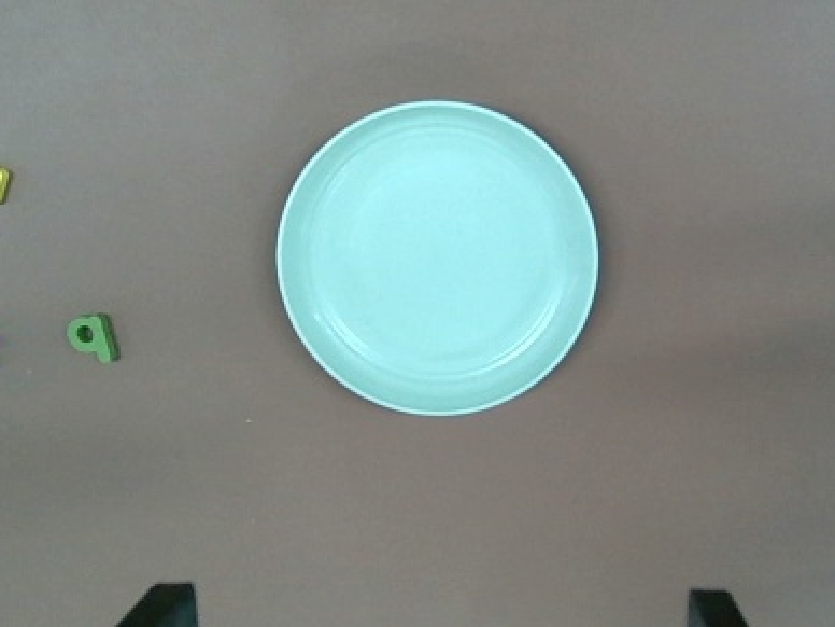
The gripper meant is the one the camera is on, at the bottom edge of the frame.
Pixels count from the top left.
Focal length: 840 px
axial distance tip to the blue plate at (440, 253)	0.380 metres.
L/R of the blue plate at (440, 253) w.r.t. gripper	Left.
